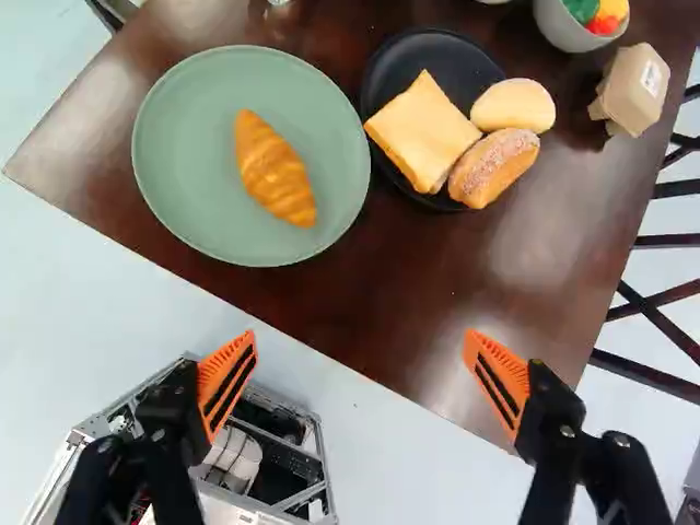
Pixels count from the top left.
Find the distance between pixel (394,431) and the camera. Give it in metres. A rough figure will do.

It's about 1.10m away.

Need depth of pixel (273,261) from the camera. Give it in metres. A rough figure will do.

I'd say 0.30m.

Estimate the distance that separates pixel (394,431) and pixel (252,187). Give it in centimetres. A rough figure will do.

115cm or so.

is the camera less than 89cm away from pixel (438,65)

Yes

